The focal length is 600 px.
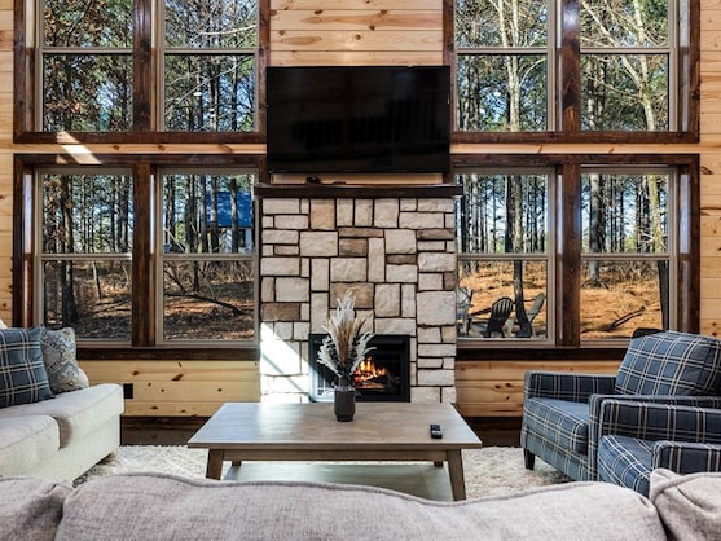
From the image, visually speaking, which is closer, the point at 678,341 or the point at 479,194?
the point at 678,341

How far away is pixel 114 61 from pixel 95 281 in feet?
5.84

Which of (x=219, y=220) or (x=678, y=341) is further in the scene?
(x=219, y=220)

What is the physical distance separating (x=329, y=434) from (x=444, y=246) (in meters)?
2.06

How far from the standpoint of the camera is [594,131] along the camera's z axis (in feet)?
15.5

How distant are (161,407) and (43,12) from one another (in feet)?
10.8

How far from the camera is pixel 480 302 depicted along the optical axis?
4808 millimetres

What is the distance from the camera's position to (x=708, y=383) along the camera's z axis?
122 inches

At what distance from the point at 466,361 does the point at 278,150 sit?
2153 mm

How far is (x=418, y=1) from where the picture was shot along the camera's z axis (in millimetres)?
4648

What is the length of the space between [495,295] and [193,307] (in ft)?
7.91

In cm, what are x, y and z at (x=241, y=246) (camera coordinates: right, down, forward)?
(-96, -19, 485)

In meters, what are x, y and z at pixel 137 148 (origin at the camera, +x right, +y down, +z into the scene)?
(-1.73, -0.95, 4.67)

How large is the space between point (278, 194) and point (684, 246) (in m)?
3.15

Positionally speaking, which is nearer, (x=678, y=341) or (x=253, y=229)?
(x=678, y=341)

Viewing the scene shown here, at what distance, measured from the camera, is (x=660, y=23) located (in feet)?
16.0

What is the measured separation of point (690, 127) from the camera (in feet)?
15.3

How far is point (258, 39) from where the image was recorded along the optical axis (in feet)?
15.4

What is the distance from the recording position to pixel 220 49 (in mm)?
4851

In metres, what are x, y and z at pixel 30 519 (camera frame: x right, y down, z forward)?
(-0.40, 0.30, 0.74)

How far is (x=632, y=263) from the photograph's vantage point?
15.9 ft
